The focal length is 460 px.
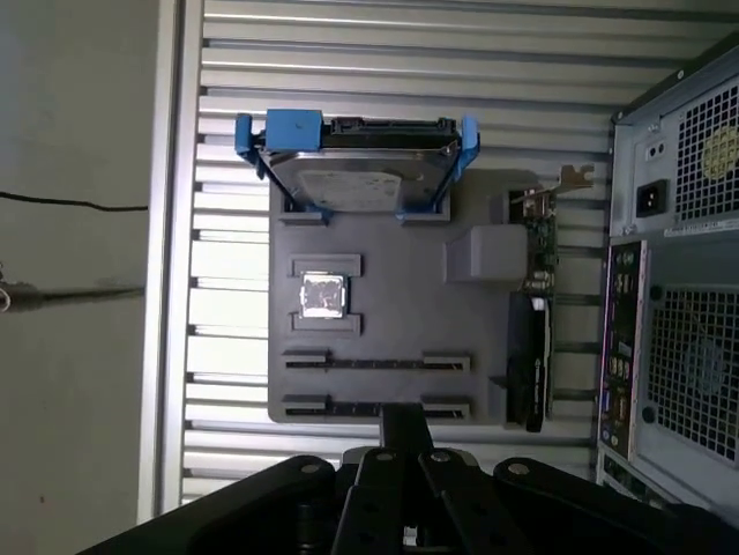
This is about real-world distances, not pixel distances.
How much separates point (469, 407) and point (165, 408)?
0.25 meters

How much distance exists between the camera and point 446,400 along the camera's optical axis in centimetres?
35.7

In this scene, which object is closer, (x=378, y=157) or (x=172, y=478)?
(x=378, y=157)

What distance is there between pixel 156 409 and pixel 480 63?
39.1 centimetres

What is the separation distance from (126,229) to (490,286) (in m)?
1.11

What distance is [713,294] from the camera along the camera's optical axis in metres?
0.25

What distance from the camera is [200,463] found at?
377 mm

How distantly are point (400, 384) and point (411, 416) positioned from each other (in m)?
0.22

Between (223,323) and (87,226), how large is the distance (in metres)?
1.04

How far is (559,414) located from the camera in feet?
1.23

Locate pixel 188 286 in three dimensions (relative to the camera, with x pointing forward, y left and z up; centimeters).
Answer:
(37.6, 15.0, -0.3)

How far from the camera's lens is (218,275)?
0.38 m

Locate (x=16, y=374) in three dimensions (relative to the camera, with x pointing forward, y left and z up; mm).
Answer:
(1179, 924, -239)

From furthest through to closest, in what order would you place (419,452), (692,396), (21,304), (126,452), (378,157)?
1. (126,452)
2. (21,304)
3. (692,396)
4. (378,157)
5. (419,452)

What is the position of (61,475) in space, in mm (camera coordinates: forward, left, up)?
(1183, 809, -507)

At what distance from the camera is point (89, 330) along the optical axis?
1.18m

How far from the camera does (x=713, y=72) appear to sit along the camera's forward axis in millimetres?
269

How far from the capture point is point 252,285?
1.232 ft

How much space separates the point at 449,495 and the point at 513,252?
0.523 ft

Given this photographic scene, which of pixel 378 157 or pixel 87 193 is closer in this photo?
pixel 378 157

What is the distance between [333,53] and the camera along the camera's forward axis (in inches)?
14.76

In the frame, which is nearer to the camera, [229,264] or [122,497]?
[229,264]

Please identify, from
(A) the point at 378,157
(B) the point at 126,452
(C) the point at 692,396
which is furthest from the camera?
(B) the point at 126,452
